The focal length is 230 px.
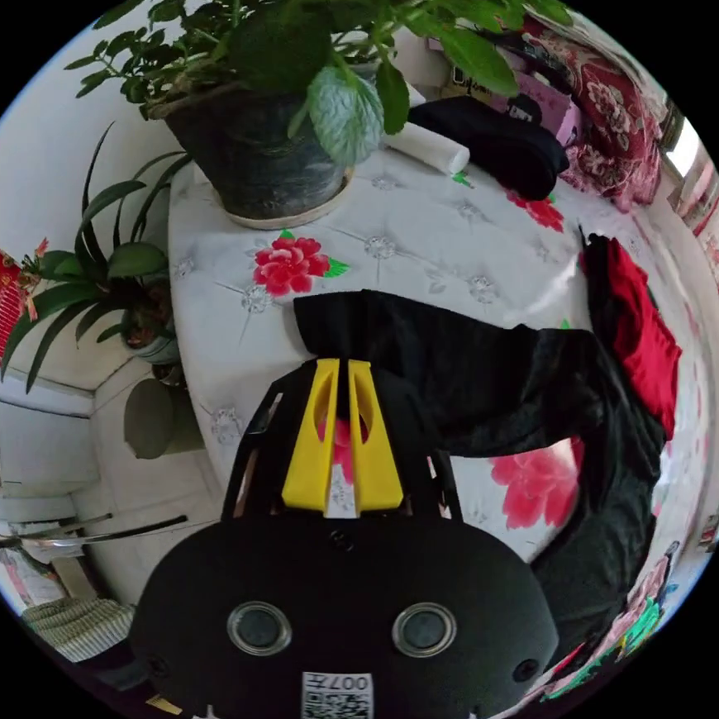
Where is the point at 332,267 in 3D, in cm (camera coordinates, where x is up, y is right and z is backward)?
(10.0, -2.9, -24.1)

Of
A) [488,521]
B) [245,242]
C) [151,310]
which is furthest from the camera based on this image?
[151,310]

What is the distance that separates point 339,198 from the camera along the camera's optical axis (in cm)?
25.3

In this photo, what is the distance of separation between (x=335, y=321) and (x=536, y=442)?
25.4 cm

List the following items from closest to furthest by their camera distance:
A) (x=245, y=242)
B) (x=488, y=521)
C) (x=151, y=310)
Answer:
(x=488, y=521) → (x=245, y=242) → (x=151, y=310)

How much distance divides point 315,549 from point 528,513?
0.947 ft

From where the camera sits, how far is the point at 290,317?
224 millimetres

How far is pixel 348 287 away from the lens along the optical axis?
236 mm

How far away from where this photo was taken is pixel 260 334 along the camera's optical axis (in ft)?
0.715

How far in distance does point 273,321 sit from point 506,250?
310mm

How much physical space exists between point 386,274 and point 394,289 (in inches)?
0.79

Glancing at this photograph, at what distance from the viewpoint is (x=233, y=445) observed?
19.1 cm

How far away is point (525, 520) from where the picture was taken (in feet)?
0.623

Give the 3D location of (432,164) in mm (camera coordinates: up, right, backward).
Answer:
(314, 123, -289)

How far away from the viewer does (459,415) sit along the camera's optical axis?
21.0cm

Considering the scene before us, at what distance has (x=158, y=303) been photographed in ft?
1.834

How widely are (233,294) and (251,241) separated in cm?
7.5

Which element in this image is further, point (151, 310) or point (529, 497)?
point (151, 310)

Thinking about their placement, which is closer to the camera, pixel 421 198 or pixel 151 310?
pixel 421 198

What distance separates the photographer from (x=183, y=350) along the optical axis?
21.0 cm

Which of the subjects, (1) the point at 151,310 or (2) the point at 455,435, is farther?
(1) the point at 151,310

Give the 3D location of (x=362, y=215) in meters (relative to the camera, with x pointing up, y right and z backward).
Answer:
(0.181, 0.005, -0.261)

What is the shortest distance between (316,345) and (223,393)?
10.5 centimetres
